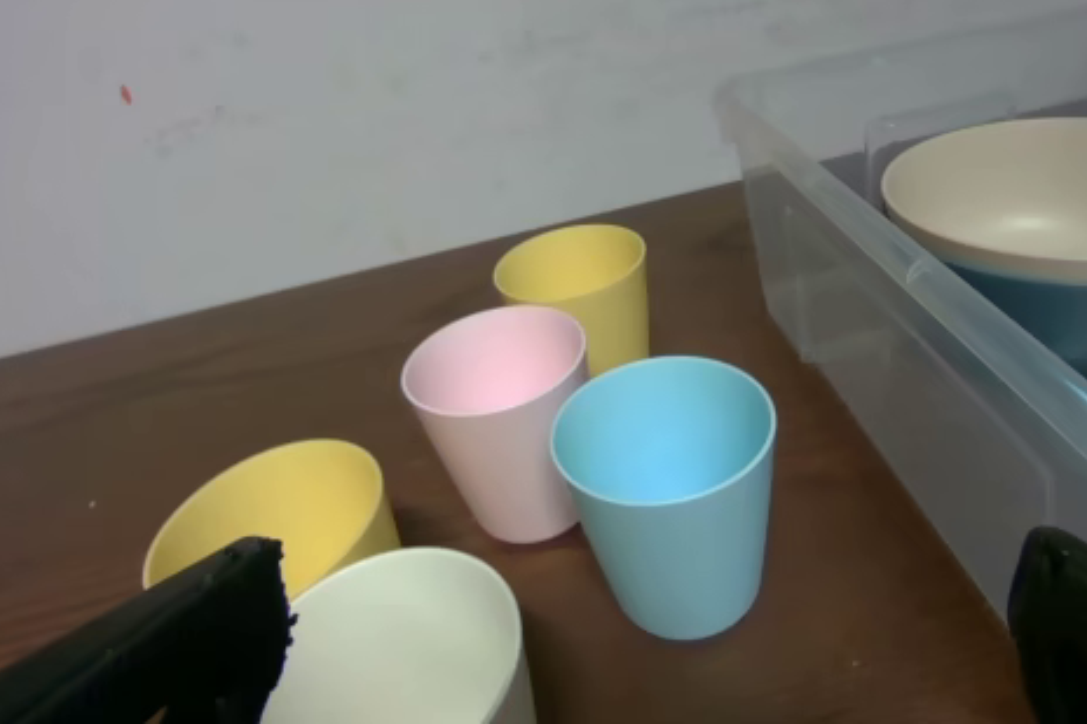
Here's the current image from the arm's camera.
will need to grip the blue cup at x=661, y=444, how wide is it
I need it in millimetres. Just the number. -> 64
How far is the blue cup at x=661, y=444 away from the yellow bowl at x=303, y=497, in millimetres? Just the number. -> 136
how long the blue cup at x=661, y=444 in real life
I need it in millimetres. Just the number. -> 99
In this picture, how far from the camera is the blue cup at x=661, y=444, in millimetres? Just the number. -> 299
What depth does the camera see the yellow bowl at x=303, y=497 at, in millimetres? Just the number. -> 281
